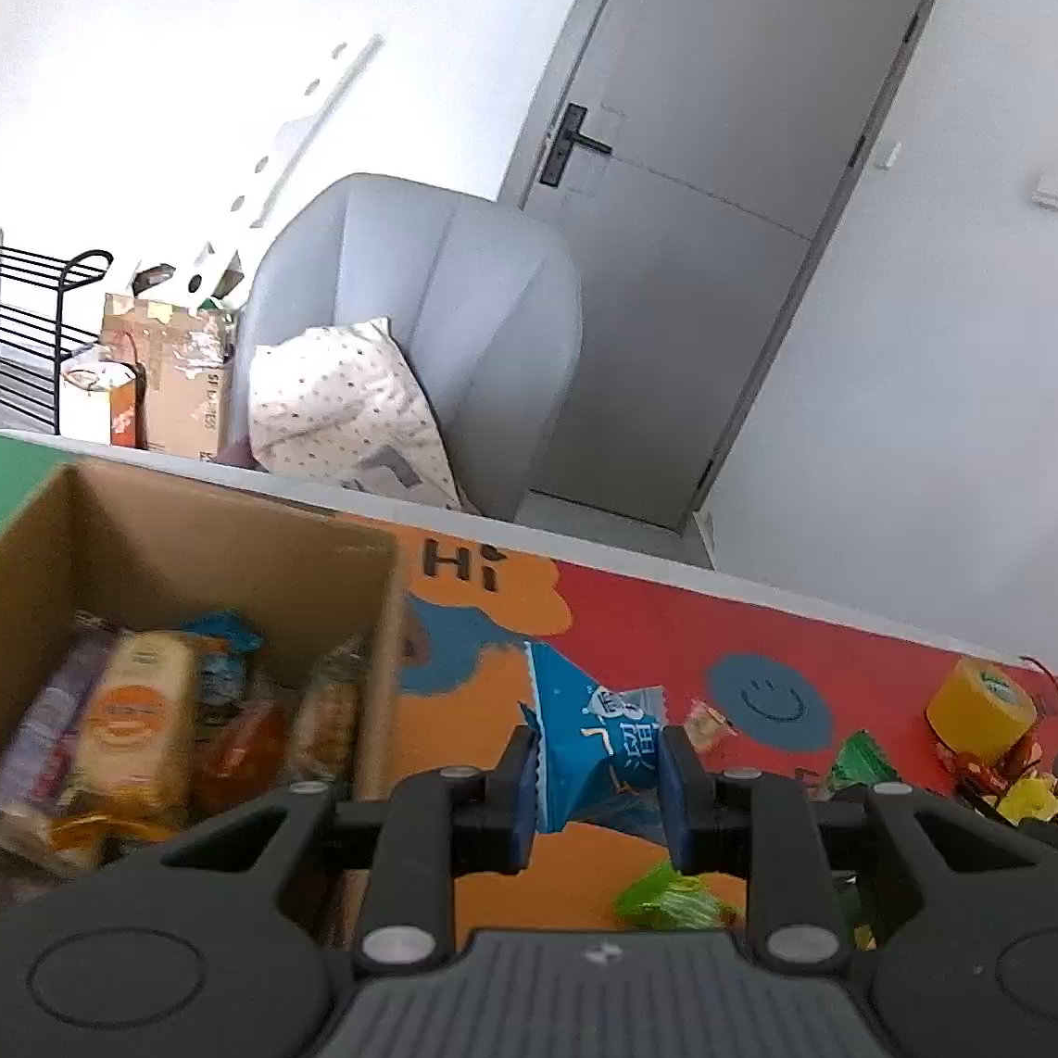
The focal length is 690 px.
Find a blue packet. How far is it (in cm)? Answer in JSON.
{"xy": [597, 737], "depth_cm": 13.9}
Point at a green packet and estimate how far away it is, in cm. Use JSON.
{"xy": [658, 900], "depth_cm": 26.3}
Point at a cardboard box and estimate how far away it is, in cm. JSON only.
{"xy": [128, 546], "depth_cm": 24.1}
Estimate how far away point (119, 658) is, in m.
0.207
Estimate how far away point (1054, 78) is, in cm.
84.4
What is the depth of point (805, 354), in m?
1.693
